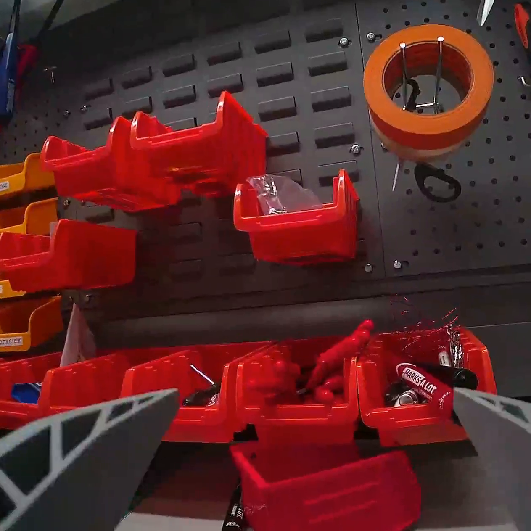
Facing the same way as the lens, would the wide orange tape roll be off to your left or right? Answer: right
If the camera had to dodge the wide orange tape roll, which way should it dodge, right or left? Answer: left
